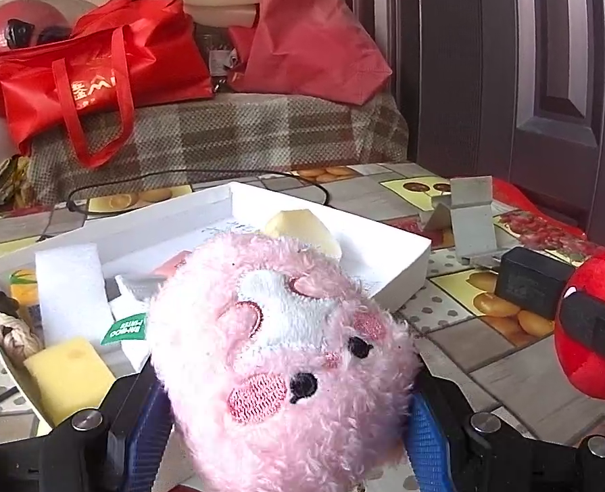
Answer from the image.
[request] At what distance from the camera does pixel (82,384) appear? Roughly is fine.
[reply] roughly 19 cm
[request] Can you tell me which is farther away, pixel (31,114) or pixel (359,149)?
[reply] pixel (359,149)
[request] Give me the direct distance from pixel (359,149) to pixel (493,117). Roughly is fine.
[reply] roughly 34 cm
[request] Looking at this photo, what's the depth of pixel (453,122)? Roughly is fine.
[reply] roughly 85 cm
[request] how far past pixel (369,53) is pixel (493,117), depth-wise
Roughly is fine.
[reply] roughly 12 cm
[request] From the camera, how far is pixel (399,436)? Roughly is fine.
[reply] roughly 9 cm
